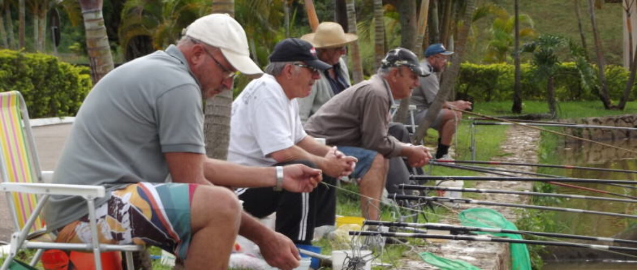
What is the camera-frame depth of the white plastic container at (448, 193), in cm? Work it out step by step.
Edge pixels: (436, 184), (464, 184)
Real span across the view ≈ 22.8 cm
Span in the image = 464 − 436 = 28 px
Focal length ≈ 1610 px
Depth = focal length × real span ÷ span in the image = 1610 × 22.8 ÷ 28 = 1311.0 cm
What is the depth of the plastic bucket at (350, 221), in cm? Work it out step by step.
Edge pixels: (336, 221), (364, 219)
Real span across the view ≈ 17.3 cm
Span in the image = √((364 − 336)² + (221 − 219)²) = 28 px
Depth = focal length × real span ÷ span in the image = 1610 × 17.3 ÷ 28 = 994.8 cm
